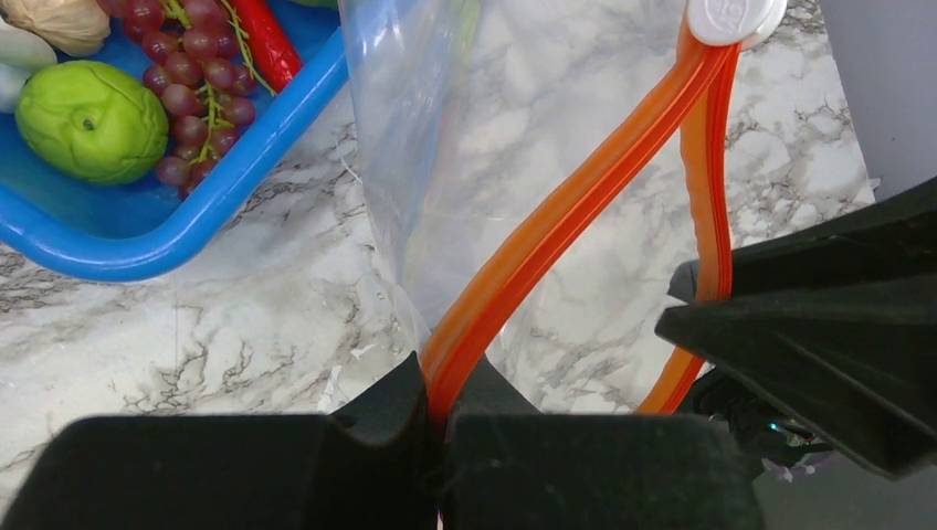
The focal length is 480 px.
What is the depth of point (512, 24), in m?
0.40
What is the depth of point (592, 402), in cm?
42.7
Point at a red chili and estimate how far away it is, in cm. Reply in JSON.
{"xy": [277, 63], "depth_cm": 30.6}
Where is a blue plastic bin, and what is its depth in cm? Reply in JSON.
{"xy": [63, 236], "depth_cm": 19.0}
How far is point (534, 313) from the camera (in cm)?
40.6
